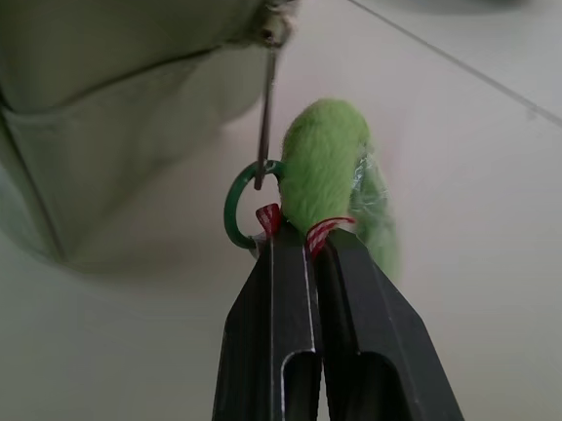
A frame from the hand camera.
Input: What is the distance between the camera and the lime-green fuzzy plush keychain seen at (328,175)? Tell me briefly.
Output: Along the camera's viewing axis, the lime-green fuzzy plush keychain seen at (328,175) is 4in out.
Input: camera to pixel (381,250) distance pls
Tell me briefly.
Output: From the viewpoint of this photo, pixel (381,250) is 5in away.
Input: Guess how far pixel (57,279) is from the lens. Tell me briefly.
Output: Looking through the camera, pixel (57,279) is about 5in away.
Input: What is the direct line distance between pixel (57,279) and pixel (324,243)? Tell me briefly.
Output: The 3D distance between pixel (57,279) and pixel (324,243) comes to 3in.
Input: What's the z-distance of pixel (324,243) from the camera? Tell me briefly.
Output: From the lens, pixel (324,243) is about 3in away.
